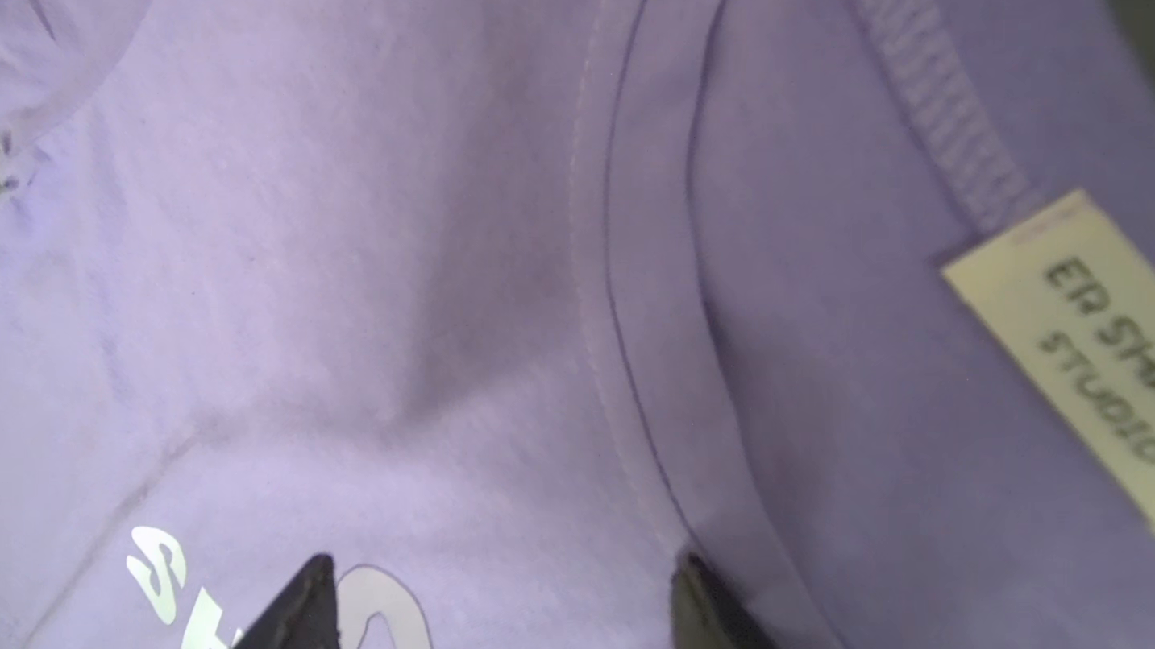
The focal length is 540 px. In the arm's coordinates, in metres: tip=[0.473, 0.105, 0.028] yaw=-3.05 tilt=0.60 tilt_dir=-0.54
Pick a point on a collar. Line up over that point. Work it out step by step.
Collar: pixel (619, 225)
Where the gripper would land: (533, 540)
Offset right in the picture ≈ 0.015 m
Offset up in the picture ≈ 0.058 m
Picture right, in the arm's axes = (cos(yaw), sin(yaw)) = (cos(-3.05), sin(-3.05)) = (-0.996, -0.091)
Picture up, in the arm's axes = (-sin(yaw), cos(yaw)) = (0.091, -0.996)
Move = offset right * picture right + offset up * picture up = 0.015 * (-0.996, -0.091) + 0.058 * (0.091, -0.996) = (-0.010, -0.059) m
Goal = tip + move = (0.473, 0.105) + (-0.010, -0.059) = (0.463, 0.046) m
Distance to move = sqrt((-0.010)^2 + (-0.059)^2) = 0.060 m
Already lined up (within 0.02 m)? 0.060 >= 0.02, so no
